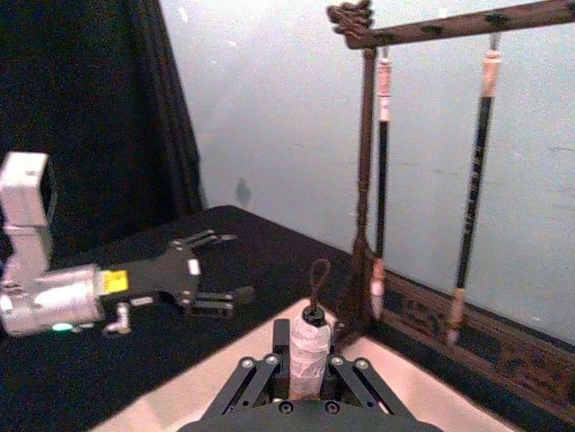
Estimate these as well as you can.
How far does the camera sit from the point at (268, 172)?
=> 75.2 centimetres
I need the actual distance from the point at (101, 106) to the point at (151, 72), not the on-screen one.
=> 14.4 centimetres
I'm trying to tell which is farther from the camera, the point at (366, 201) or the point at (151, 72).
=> the point at (151, 72)
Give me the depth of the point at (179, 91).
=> 89.8 centimetres
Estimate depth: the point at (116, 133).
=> 85.3 centimetres
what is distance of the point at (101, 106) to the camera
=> 81.8 centimetres
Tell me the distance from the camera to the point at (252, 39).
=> 64.9 centimetres
